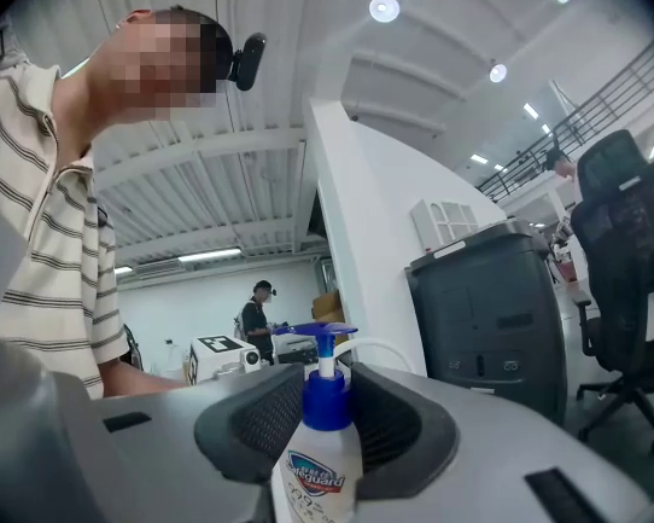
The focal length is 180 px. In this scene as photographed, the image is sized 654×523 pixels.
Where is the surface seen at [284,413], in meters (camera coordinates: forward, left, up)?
(0.077, 0.023, -0.080)

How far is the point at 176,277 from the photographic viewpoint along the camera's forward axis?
3.35m

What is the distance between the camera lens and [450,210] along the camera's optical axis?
77.65 inches

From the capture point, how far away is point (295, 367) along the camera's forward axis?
98 millimetres

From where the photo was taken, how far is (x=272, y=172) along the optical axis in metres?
2.04

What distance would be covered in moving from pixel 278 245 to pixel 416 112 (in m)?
5.38

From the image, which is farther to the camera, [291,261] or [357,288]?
[291,261]

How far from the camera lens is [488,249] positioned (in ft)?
1.66

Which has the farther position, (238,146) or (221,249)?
(221,249)

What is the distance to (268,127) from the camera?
1473 millimetres

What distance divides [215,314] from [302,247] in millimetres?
2435

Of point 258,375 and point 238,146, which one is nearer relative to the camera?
point 258,375

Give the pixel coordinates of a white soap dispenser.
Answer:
(315, 498)

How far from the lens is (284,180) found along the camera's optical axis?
2233 millimetres

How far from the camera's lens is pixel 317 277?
288.6cm

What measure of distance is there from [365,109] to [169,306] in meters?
6.59

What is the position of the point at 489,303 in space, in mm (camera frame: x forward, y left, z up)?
(496, -563, -138)

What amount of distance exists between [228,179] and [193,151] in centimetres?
65.1
